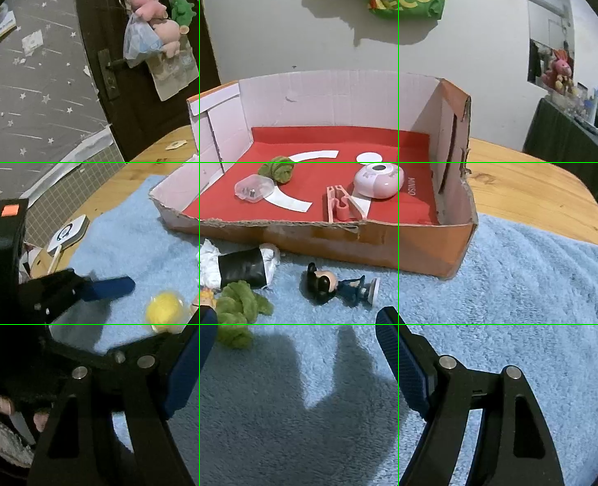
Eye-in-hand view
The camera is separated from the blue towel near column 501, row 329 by 13 centimetres.
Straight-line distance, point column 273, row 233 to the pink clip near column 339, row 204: 7 centimetres.
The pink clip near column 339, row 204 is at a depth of 22 centimetres.
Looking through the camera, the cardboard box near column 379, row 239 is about 15 centimetres away.
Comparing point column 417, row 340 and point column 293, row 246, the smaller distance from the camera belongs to point column 417, row 340.
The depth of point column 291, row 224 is 15 centimetres.
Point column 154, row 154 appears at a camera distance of 47 centimetres.
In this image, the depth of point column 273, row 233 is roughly 17 centimetres.
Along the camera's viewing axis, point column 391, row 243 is 15 centimetres out.
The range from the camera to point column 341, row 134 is 32 centimetres.
